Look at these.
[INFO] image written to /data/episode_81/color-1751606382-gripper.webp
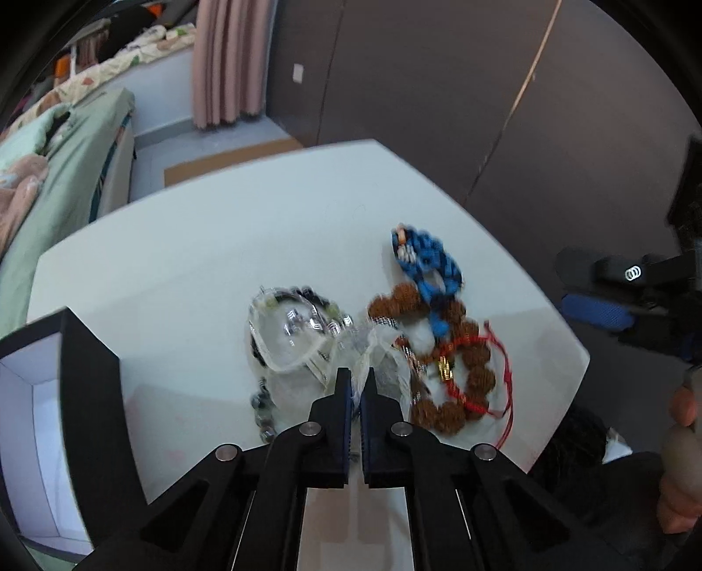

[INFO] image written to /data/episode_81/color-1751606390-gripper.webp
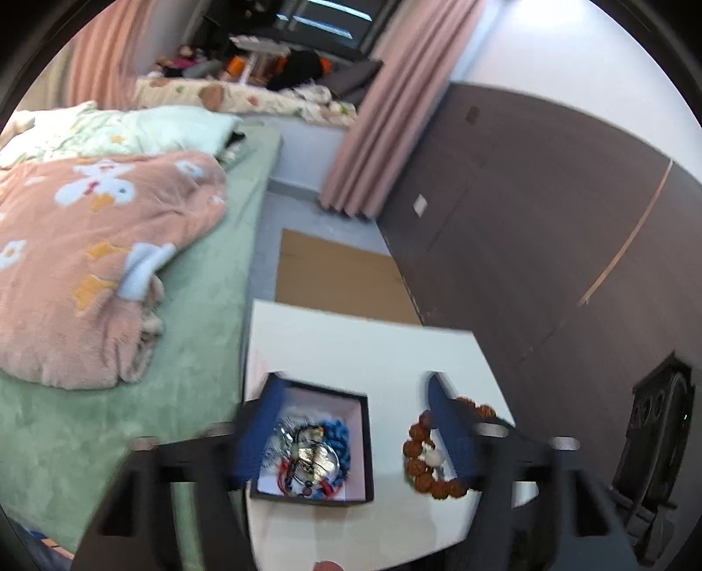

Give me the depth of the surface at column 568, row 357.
586 millimeters

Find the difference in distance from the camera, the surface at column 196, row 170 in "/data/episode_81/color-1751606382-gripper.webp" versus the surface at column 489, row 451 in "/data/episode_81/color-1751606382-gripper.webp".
862 millimeters

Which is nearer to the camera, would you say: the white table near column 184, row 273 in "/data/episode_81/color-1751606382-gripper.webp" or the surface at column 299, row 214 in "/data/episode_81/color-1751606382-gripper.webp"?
the white table near column 184, row 273 in "/data/episode_81/color-1751606382-gripper.webp"

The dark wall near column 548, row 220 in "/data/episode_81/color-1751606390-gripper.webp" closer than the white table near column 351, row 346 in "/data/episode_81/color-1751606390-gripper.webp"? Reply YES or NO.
NO

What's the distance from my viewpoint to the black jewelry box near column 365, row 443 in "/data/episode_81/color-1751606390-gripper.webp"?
239 millimeters

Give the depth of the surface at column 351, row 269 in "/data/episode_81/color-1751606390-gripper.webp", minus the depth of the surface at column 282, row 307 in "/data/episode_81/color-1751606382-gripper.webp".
1194 millimeters

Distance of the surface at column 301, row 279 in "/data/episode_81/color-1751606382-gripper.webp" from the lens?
175 millimeters

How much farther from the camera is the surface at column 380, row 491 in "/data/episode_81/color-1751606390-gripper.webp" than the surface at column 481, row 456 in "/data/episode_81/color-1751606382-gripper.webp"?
187 millimeters

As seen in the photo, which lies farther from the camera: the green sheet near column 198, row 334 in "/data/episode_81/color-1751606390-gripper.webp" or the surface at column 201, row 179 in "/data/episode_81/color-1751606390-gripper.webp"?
the surface at column 201, row 179 in "/data/episode_81/color-1751606390-gripper.webp"

